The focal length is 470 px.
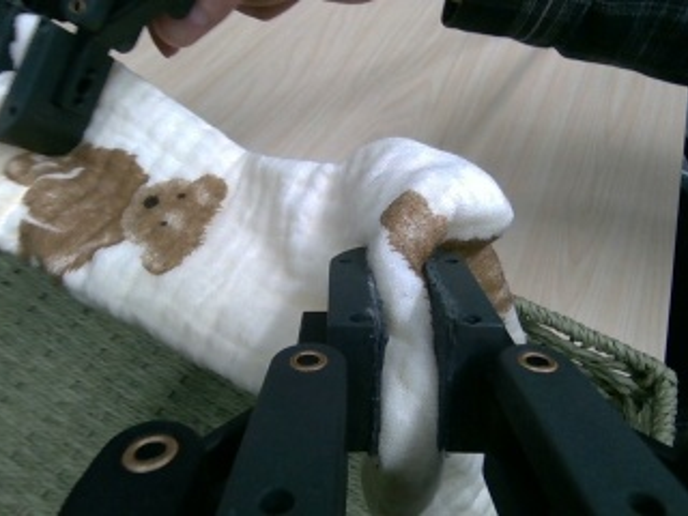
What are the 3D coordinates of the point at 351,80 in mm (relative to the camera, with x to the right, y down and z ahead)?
(7, -166, 436)

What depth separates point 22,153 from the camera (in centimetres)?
14.9

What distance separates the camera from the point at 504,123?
41.8 cm

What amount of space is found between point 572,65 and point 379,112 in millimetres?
231

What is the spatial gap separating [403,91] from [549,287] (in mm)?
225

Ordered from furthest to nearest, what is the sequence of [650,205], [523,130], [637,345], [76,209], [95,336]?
[523,130]
[650,205]
[637,345]
[95,336]
[76,209]

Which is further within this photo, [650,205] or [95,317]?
[650,205]

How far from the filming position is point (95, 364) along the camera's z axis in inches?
10.43

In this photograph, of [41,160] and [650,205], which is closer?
[41,160]

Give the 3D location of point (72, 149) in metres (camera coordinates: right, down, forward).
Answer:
(-0.086, -0.034, 0.148)

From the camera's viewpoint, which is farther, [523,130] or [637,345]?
[523,130]

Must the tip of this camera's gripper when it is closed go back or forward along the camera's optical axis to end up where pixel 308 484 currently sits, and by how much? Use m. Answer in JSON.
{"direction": "back", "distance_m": 0.065}

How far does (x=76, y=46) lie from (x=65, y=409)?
0.635ft

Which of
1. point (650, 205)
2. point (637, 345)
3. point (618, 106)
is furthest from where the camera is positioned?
point (618, 106)

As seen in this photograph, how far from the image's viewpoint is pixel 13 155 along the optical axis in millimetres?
148

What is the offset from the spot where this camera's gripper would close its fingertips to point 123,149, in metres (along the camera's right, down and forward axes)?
(-0.082, -0.042, 0.037)

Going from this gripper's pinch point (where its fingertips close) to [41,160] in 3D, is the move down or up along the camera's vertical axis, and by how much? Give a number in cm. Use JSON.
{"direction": "up", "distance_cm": 3.8}

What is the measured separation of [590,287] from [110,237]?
31.0 centimetres

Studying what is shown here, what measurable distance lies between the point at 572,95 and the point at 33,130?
46.0cm

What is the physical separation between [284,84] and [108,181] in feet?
1.027

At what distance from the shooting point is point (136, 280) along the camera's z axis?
13.7 cm

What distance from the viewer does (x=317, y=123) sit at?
0.398 meters

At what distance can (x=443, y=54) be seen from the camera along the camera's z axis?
47.3cm

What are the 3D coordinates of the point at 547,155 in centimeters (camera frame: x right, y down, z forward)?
(17.5, -8.8, 39.8)

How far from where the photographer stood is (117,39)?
0.475 feet

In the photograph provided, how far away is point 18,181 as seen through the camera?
5.75 inches

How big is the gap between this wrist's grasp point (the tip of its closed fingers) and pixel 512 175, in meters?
0.307
